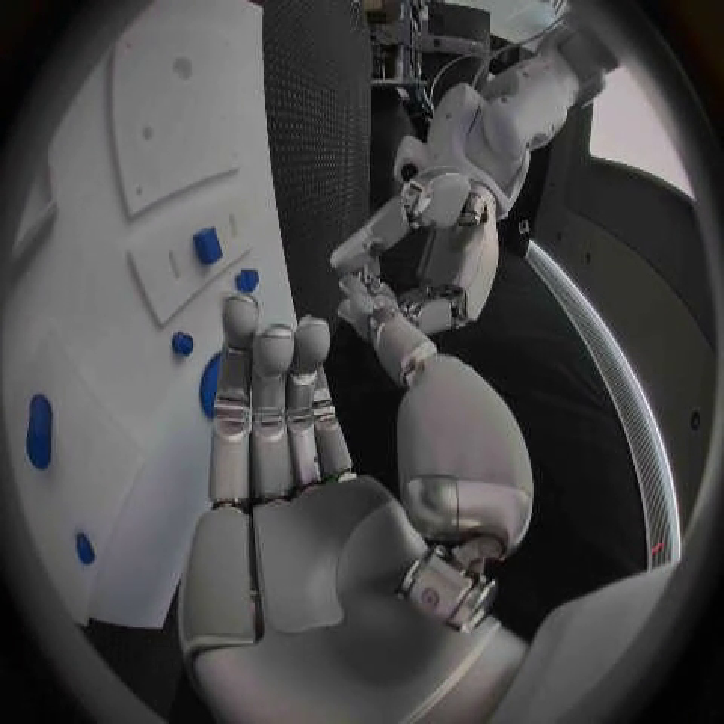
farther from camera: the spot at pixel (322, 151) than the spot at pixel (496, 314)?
no
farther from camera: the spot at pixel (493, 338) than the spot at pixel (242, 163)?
yes
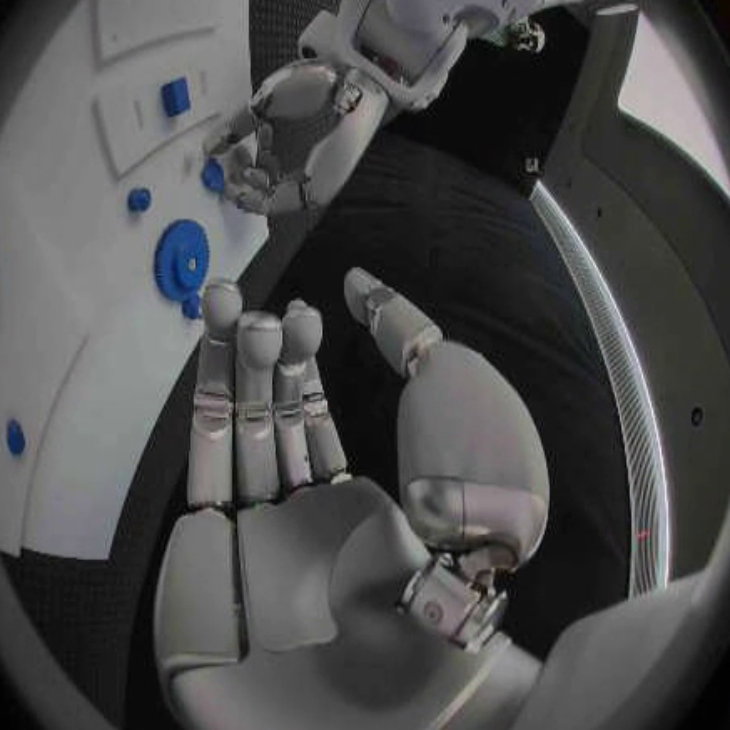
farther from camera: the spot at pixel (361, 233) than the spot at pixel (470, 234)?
no
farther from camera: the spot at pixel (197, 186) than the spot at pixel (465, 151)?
no
